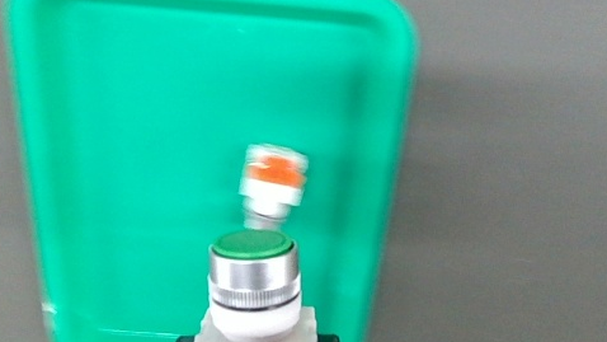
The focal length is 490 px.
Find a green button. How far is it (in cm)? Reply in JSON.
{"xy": [244, 244], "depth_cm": 15.2}
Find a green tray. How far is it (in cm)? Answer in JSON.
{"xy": [151, 73], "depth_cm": 35.4}
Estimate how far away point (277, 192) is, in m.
0.362
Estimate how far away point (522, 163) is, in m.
0.388
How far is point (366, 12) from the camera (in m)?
0.315
